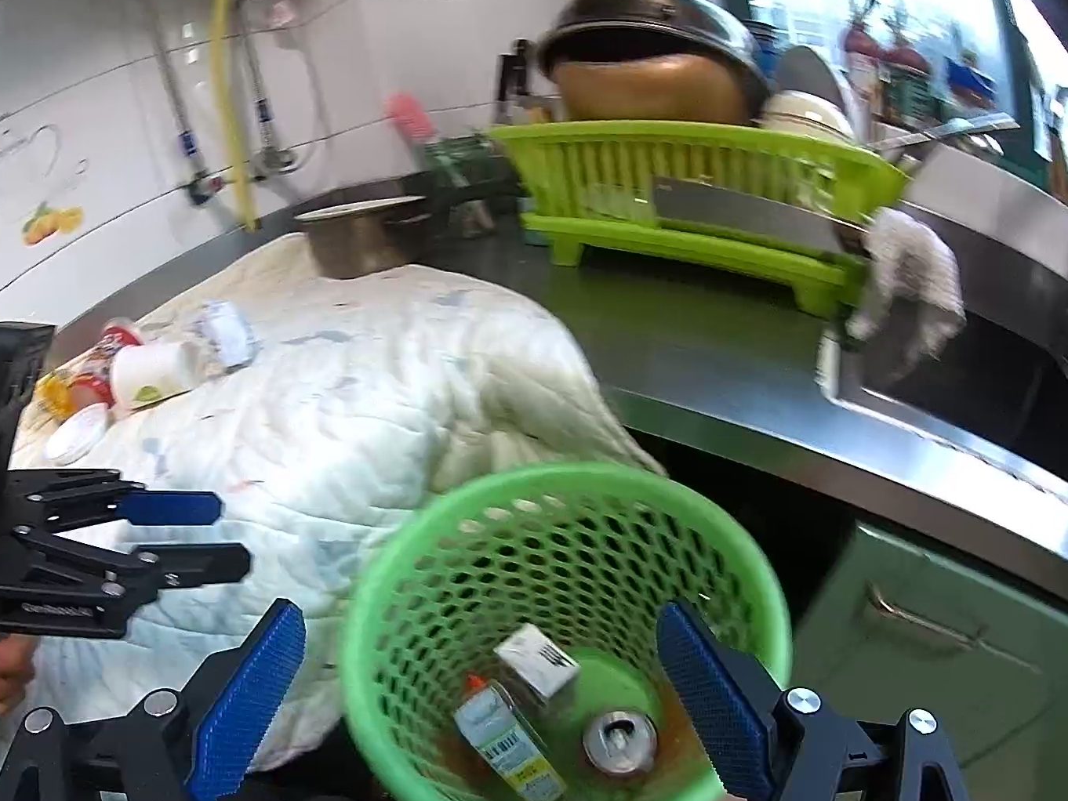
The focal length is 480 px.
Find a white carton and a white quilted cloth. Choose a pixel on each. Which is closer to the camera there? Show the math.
White carton: at (538, 661), depth ≈ 29.0 cm
White quilted cloth: at (352, 411), depth ≈ 33.3 cm
Depths: 29.0 < 33.3
Closer to the camera: white carton
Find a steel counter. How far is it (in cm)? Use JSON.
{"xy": [738, 364], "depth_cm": 32.4}
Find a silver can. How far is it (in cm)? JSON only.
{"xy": [620, 741], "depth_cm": 30.5}
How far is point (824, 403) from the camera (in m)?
0.275
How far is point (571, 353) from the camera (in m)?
0.346
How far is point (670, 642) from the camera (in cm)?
10.2
